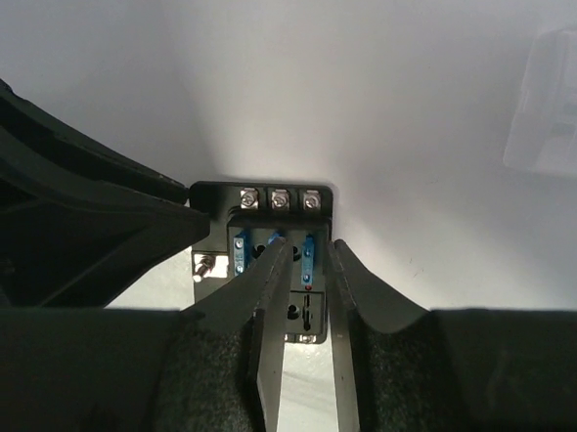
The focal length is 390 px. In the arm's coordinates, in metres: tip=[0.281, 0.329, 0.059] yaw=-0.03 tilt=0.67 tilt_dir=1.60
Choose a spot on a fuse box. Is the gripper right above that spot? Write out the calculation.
Fuse box: pixel (279, 200)
Where the gripper would land: (307, 223)
Error right in the picture ≈ -0.014 m
Error up in the picture ≈ 0.010 m
Picture right, in the arm's axes = (cos(yaw), sin(yaw)) = (cos(-0.03), sin(-0.03)) = (1.000, -0.030)
Picture up, in the arm's axes = (-sin(yaw), cos(yaw)) = (0.030, 1.000)
Move = error right · picture right + error up · picture up = -0.014 · (1.000, -0.030) + 0.010 · (0.030, 1.000) = (-0.014, 0.010) m
Target = tip + move = (0.281, 0.329) + (-0.014, 0.010) = (0.267, 0.339) m
Length of the move = √((-0.014)² + 0.010²) = 0.017 m
Lined up (within 0.02 m)? 0.017 < 0.02, so yes
